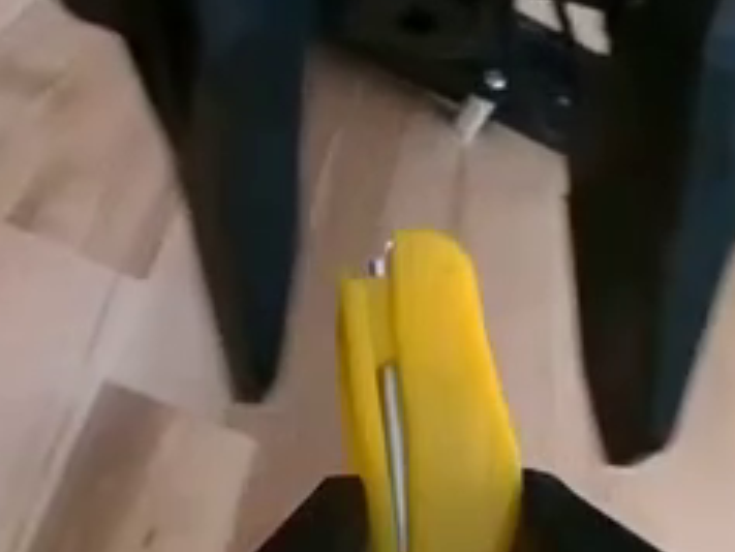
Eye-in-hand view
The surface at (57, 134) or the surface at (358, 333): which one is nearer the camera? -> the surface at (358, 333)
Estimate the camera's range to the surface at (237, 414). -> 277 mm
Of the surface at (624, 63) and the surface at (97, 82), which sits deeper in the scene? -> the surface at (97, 82)
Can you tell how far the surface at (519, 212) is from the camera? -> 411 mm
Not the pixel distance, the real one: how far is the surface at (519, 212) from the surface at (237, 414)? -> 178 mm
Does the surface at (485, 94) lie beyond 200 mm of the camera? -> yes
